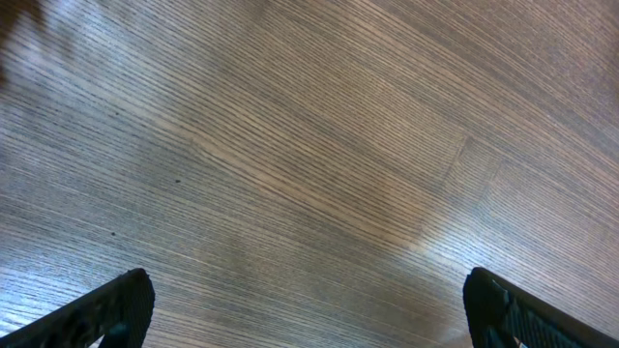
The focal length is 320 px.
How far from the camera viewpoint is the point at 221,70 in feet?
0.60

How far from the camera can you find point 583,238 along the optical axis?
10.42 inches

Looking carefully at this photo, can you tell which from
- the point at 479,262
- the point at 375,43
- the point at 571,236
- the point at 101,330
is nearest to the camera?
the point at 101,330

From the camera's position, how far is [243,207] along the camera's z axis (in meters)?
0.19

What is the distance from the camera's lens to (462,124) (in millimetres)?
227

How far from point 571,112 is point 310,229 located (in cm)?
23.1

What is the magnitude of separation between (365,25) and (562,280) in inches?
10.43

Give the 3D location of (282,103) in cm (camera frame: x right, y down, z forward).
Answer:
(-1.7, -4.4, 19.5)

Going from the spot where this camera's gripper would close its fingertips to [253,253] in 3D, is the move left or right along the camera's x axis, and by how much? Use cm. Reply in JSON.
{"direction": "left", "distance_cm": 3.5}

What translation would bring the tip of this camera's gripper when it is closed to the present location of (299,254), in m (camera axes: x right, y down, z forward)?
(-0.007, 0.018, 0.110)

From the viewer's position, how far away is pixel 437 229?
229 mm

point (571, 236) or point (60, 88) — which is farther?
point (571, 236)

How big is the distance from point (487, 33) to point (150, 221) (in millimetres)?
261

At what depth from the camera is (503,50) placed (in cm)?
23.0

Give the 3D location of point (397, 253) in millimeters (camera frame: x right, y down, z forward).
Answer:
(61, 56, 222)

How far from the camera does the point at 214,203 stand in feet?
0.62

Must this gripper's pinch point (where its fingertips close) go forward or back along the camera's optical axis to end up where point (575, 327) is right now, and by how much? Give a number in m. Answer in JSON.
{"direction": "back", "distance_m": 0.034}

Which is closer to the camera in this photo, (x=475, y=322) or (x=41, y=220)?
(x=475, y=322)

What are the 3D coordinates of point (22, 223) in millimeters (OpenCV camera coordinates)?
(-155, 26, 167)

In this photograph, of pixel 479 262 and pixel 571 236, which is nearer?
pixel 479 262

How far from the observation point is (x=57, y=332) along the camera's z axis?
0.06 metres

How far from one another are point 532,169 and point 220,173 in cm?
23.6

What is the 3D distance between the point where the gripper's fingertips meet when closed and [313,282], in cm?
12.0

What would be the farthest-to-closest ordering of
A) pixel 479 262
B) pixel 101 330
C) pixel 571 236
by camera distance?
1. pixel 571 236
2. pixel 479 262
3. pixel 101 330

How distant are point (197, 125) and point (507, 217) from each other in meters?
0.24

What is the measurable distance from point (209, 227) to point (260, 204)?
0.03 meters

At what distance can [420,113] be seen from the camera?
218mm
